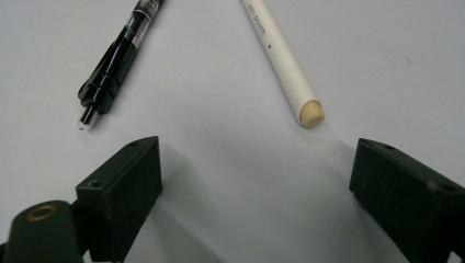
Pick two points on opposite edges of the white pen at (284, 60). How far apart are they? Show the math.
Actual size: about 1.1 cm
Opposite edges: (272, 66), (293, 56)
Apparent size = sqrt((293 - 272)^2 + (66 - 56)^2) = 23 px
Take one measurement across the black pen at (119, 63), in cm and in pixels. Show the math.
Actual size: about 1.4 cm
Opposite edges: (104, 56), (129, 68)
Apparent size = sqrt((129 - 104)^2 + (68 - 56)^2) = 28 px
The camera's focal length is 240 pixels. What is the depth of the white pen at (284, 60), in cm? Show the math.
Distance from the camera = focal length * actual size / apparent size = 240 * 1.1 / 23 = 11.5 cm
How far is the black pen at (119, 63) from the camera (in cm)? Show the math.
Distance from the camera = focal length * actual size / apparent size = 240 * 1.4 / 28 = 12.0 cm
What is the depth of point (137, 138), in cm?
11.3
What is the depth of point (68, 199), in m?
0.099
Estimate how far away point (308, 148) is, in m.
0.111
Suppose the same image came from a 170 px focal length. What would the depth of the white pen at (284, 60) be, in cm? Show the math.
Distance from the camera = focal length * actual size / apparent size = 170 * 1.1 / 23 = 8.1 cm
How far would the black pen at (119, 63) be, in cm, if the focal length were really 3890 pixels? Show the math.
Distance from the camera = focal length * actual size / apparent size = 3890 * 1.4 / 28 = 194.5 cm
